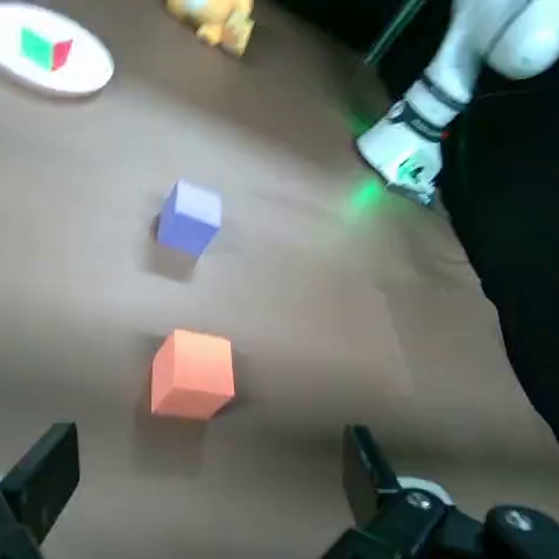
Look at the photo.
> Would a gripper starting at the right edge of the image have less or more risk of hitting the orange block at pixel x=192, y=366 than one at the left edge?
less
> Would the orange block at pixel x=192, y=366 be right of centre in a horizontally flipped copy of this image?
yes
